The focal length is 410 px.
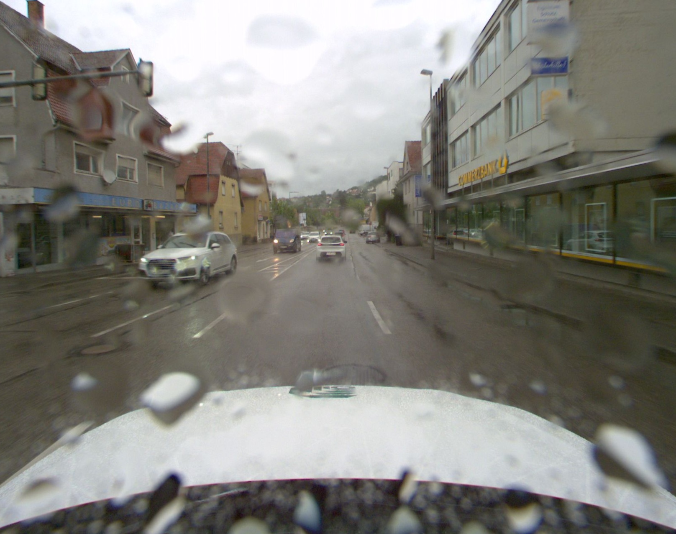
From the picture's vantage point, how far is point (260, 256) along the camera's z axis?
94.5 ft

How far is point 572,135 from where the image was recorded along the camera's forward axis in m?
11.5

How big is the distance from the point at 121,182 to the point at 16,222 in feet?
25.3

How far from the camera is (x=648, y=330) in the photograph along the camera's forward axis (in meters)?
6.27

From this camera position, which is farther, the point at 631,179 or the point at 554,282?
the point at 554,282

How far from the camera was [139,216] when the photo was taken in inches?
943

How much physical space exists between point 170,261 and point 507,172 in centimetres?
1192

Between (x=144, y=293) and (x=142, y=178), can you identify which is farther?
(x=142, y=178)

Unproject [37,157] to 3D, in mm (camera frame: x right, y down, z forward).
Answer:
(-13423, -4763, 16984)

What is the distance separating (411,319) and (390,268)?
11052mm

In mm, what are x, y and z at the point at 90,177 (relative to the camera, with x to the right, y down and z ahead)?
(-12486, -4413, 19424)

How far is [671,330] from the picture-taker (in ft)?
20.3

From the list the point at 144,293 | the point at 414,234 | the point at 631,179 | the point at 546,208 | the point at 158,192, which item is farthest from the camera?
the point at 414,234

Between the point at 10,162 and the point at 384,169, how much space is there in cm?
4432

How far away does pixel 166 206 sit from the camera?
24.4 meters

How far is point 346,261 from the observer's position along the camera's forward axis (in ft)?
72.1

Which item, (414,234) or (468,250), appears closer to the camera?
(468,250)

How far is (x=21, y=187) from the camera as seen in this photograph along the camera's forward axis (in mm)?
14094

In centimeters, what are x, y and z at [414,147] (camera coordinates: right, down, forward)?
(880, -1386, 4699)

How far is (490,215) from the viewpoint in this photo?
21.9m

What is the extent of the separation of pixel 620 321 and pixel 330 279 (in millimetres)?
8644

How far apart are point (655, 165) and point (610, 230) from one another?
4.81 meters

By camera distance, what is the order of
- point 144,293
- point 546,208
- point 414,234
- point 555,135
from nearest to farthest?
point 144,293, point 555,135, point 546,208, point 414,234
